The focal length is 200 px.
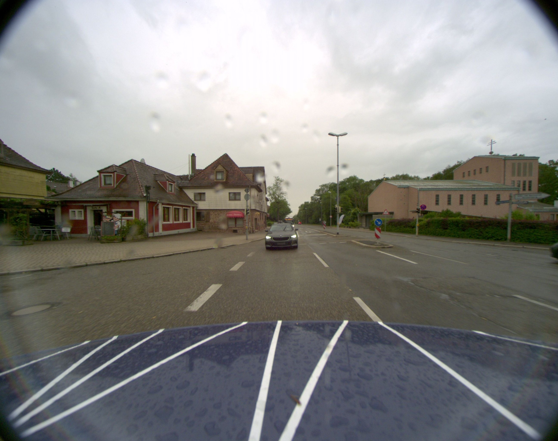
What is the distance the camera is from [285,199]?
149ft

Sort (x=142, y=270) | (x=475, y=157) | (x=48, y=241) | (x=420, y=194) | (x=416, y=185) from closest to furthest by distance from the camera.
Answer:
(x=142, y=270) → (x=48, y=241) → (x=420, y=194) → (x=416, y=185) → (x=475, y=157)

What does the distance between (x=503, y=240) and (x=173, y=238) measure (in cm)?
2592

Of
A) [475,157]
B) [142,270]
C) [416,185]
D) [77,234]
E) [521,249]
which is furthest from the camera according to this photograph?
[475,157]

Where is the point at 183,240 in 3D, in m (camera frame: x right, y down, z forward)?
(-7.96, 1.48, 16.06)

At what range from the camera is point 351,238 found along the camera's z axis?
17604mm

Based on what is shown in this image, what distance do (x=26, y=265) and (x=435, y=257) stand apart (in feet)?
55.9

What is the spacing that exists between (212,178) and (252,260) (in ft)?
67.9

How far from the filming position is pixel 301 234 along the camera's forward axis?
25.4m

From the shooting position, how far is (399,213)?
44.7 metres

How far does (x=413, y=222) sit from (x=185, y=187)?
28.6 metres

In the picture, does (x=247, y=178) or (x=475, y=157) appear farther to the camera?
(x=475, y=157)

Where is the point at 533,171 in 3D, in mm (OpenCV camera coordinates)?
(57152, -11546, 44110)

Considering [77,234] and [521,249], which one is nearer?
[521,249]

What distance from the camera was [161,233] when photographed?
1830cm

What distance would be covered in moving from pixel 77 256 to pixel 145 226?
20.5 ft

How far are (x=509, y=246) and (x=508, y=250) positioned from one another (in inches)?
96.1

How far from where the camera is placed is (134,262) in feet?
29.3

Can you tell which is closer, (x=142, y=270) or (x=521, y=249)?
(x=142, y=270)

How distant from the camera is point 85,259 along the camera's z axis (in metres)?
9.01

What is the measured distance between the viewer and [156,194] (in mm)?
18333

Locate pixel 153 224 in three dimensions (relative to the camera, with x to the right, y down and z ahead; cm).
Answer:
(-1105, 17, 1713)

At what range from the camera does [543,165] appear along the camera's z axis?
48313 millimetres
